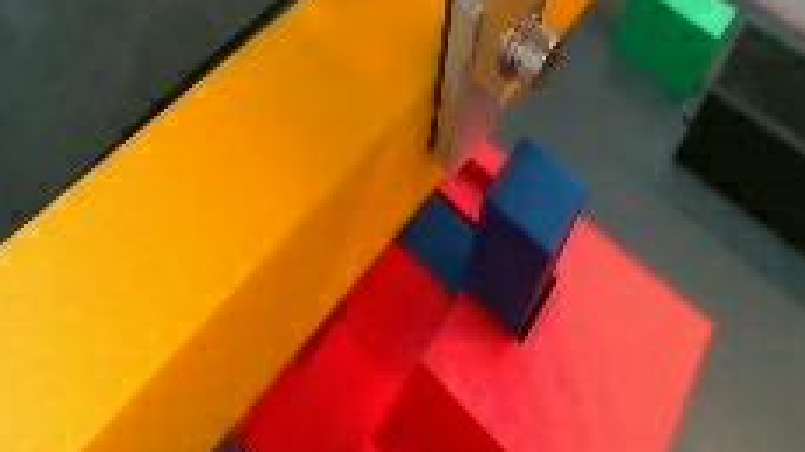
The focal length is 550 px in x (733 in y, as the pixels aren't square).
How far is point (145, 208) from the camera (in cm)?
10.3
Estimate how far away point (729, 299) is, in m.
0.311
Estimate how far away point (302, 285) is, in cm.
11.8
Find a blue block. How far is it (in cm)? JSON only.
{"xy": [530, 208], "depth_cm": 20.4}
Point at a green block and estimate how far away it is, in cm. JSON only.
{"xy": [670, 29], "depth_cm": 36.8}
